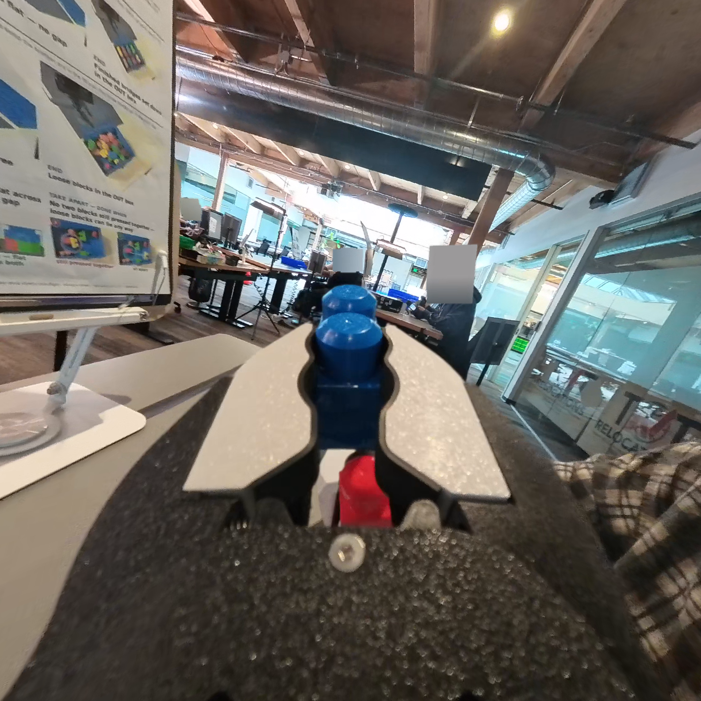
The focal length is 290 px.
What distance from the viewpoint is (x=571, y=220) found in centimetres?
425.4

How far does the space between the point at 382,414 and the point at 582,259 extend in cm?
460.0

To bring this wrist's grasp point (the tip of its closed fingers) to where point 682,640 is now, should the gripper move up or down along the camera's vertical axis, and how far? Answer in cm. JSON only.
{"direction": "down", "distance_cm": 28.2}

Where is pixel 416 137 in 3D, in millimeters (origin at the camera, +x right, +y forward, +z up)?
(763, 3423, 2476)

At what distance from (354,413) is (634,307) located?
3.582 meters

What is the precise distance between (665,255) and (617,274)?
49.9cm

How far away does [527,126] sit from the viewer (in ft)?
10.723

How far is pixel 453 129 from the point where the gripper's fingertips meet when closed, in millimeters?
4120

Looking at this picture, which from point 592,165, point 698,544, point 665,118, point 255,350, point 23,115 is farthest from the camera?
point 592,165

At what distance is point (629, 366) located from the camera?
8.343ft

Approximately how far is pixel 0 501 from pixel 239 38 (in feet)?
17.354

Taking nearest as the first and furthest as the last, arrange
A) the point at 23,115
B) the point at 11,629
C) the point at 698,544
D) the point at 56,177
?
the point at 11,629
the point at 23,115
the point at 56,177
the point at 698,544

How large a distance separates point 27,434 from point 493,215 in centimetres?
436.1

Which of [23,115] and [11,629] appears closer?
[11,629]

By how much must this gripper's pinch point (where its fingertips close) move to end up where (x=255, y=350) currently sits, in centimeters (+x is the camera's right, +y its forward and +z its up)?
(-26.9, 69.1, -0.9)

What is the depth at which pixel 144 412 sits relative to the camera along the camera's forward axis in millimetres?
441

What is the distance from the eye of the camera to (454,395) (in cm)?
8.8

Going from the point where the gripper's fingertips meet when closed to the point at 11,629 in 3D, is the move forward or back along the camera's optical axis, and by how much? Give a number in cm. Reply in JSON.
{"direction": "forward", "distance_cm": 5.5}

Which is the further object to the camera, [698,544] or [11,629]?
[698,544]

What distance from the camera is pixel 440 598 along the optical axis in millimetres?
45

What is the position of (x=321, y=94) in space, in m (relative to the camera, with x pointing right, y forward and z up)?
(-0.340, 3.493, 3.046)

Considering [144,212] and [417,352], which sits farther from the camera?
[144,212]

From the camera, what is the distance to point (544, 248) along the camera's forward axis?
4.869m

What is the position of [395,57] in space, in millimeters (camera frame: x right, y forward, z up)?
(512, 3310, 3293)

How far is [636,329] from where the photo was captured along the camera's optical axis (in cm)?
250.7

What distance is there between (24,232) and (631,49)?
4092 mm

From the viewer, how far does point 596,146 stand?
3285 millimetres
